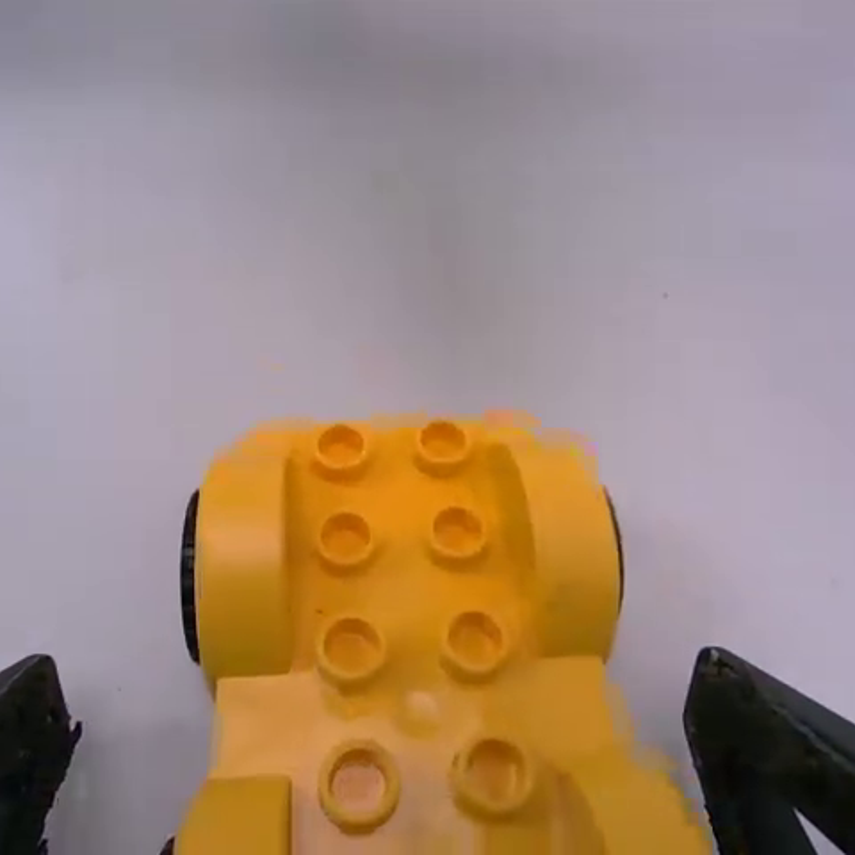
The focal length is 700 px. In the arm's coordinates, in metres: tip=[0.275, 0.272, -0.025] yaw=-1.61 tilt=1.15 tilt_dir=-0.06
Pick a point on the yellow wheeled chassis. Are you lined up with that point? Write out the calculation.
Yellow wheeled chassis: at (403, 570)
Where the gripper would land if lowered vertically: (377, 691)
Error right in the image ≈ 0.003 m
Error up in the image ≈ 0.014 m
Image right, in the arm's axes = (cos(yaw), sin(yaw)) = (cos(-1.61), sin(-1.61)) = (-0.039, -0.999)
Image up, in the arm's axes = (-sin(yaw), cos(yaw)) = (0.999, -0.039)
Move = error right · image right + error up · image up = 0.003 · (-0.039, -0.999) + 0.014 · (0.999, -0.039) = (0.014, -0.004) m
Target = tip + move = (0.275, 0.272) + (0.014, -0.004) = (0.289, 0.268) m
Length of the move = √(0.014² + (-0.004)²) = 0.015 m
Lined up (within 0.02 m)? 0.015 < 0.02, so yes
